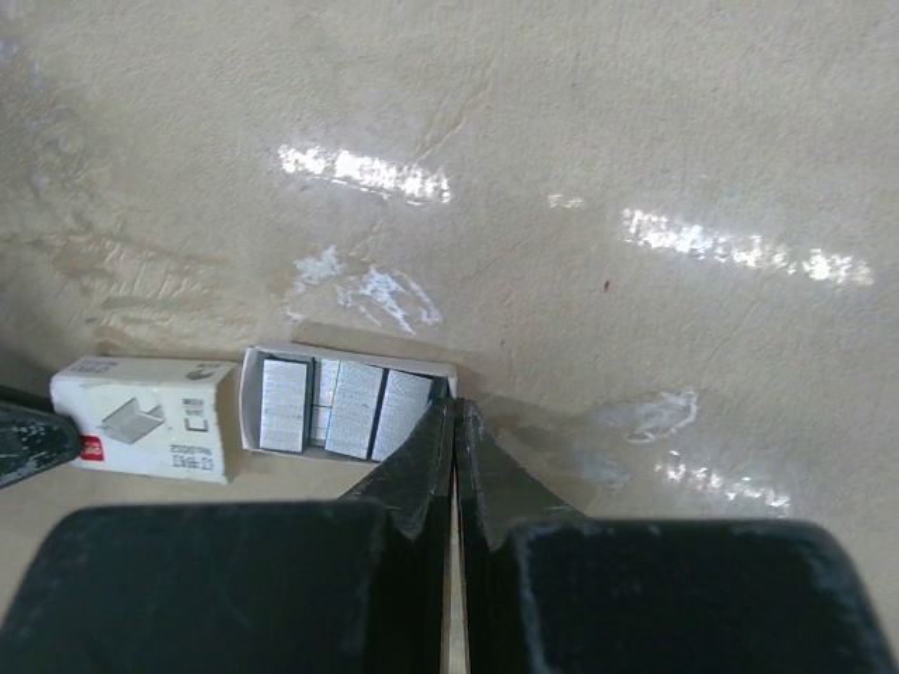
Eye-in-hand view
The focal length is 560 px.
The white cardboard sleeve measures 3.5 centimeters across.
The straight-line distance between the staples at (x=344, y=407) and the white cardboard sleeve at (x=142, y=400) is 6.0 centimeters.
